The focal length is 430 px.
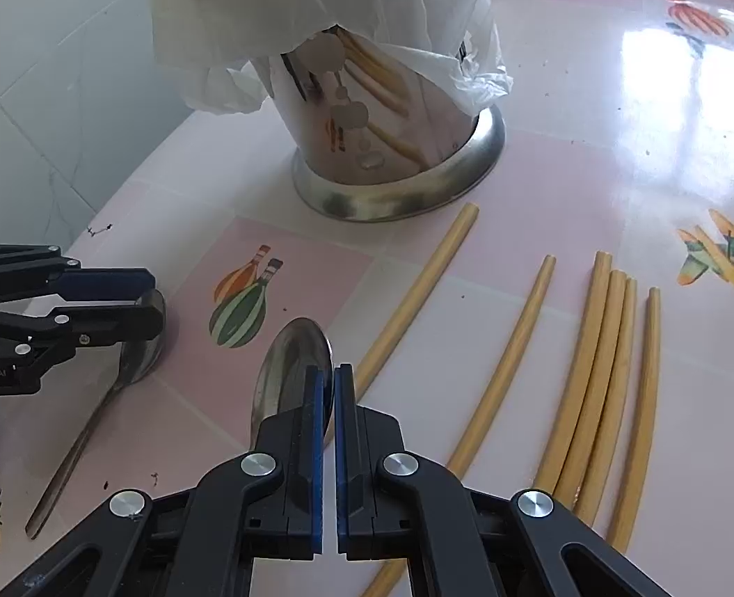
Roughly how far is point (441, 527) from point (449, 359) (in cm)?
9.1

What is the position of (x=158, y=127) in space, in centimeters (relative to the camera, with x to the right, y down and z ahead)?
(-30.0, -24.7, 53.4)

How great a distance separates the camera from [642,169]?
167 millimetres

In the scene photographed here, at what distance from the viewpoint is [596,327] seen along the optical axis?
5.32 inches

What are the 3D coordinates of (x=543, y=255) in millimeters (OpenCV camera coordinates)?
(71, -17, 162)

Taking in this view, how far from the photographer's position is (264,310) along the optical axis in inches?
7.49

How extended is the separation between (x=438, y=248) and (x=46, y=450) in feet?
0.779

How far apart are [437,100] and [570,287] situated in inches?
3.65

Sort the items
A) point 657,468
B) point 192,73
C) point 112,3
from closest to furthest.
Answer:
point 657,468 → point 192,73 → point 112,3

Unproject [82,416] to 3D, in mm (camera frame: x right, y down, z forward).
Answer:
(-152, 67, 188)

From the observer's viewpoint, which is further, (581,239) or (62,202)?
(62,202)

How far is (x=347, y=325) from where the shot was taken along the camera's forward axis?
17.3 centimetres

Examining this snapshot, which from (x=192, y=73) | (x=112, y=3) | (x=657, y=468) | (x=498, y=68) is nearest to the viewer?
(x=657, y=468)

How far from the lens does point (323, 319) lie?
17.8 centimetres

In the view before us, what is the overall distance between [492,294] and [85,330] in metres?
0.171

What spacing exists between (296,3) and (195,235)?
0.164 metres

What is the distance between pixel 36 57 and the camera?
345 mm

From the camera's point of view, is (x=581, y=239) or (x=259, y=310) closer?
(x=581, y=239)

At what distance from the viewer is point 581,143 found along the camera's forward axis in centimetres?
18.6

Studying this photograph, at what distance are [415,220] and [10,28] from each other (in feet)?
1.768

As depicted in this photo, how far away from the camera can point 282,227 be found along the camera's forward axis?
0.707ft

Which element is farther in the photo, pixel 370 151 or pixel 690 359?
pixel 370 151

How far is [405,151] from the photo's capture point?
0.177 metres
